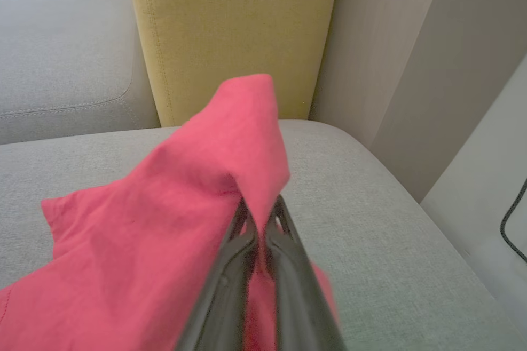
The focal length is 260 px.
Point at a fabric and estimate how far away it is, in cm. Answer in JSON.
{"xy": [233, 22], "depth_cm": 37.7}
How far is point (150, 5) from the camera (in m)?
0.356
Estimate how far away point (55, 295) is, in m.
0.155
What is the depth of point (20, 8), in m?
0.753
